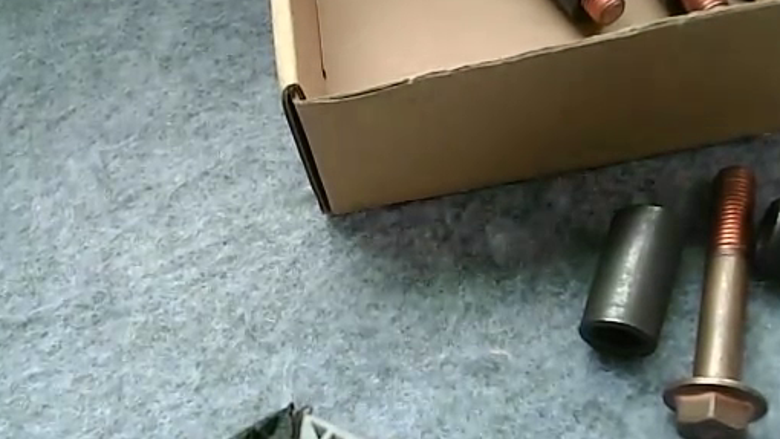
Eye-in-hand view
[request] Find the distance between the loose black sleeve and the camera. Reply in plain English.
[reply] That's 0.16 meters.
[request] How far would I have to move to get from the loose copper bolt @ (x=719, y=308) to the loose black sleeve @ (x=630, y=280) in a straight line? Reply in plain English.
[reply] ~0.02 meters
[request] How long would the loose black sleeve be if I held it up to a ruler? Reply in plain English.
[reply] Best guess, 0.04 meters.
